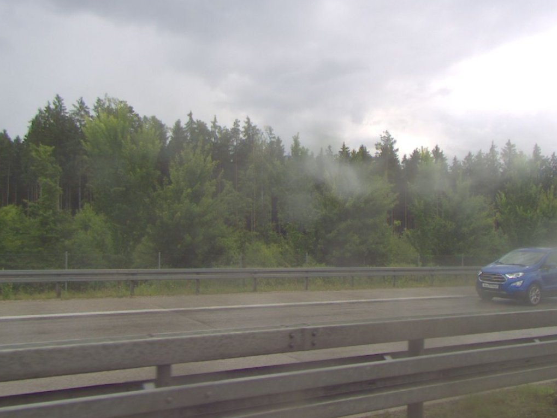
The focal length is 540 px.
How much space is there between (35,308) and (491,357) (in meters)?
10.1

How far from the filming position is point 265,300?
1378 cm

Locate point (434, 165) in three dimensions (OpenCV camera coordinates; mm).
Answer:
(7373, -1952, 25518)

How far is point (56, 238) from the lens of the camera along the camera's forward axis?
18153 mm

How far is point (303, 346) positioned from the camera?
11.6 ft

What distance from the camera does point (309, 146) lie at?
22244 millimetres

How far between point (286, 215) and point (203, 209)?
13.6 ft

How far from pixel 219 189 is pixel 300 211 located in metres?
3.67

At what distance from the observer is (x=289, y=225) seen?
2215cm

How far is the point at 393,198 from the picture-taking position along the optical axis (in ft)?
76.7

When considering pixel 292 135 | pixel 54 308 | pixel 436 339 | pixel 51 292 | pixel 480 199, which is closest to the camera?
pixel 436 339

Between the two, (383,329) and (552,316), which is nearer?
(383,329)

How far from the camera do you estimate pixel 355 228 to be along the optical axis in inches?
906

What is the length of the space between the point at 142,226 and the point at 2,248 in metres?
4.42

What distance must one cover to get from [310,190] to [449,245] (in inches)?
324

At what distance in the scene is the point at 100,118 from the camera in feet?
58.8

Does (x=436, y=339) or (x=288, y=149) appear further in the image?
(x=288, y=149)

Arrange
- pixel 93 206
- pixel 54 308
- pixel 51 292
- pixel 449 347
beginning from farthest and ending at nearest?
pixel 93 206 > pixel 51 292 > pixel 54 308 > pixel 449 347

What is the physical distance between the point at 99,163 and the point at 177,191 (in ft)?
9.45

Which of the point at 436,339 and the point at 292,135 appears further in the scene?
the point at 292,135

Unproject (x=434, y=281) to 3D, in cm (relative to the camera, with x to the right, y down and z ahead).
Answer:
(613, 275, 2112)

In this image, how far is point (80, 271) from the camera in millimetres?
14598

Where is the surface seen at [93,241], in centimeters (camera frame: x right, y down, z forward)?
(-645, 109, 1859)
